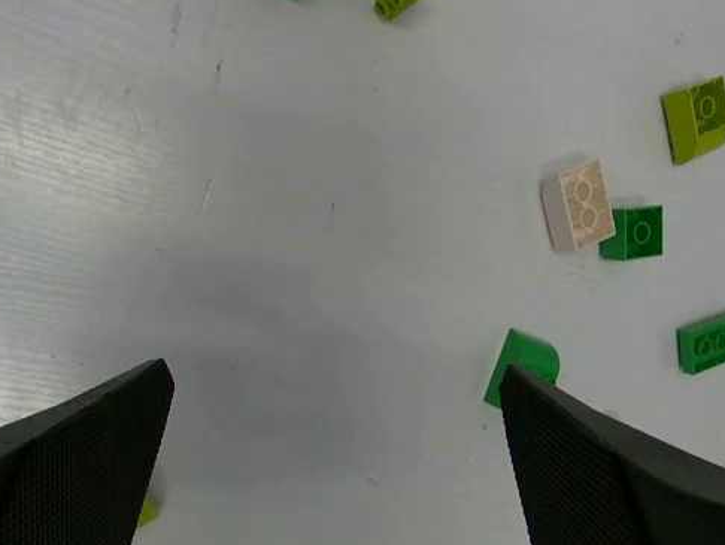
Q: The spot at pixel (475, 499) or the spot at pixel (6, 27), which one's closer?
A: The spot at pixel (6, 27)
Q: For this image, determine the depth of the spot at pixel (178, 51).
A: Approx. 0.271 m
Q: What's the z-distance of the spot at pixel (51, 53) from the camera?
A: Approx. 0.252 m
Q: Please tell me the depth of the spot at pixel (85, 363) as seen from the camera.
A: Approx. 0.267 m
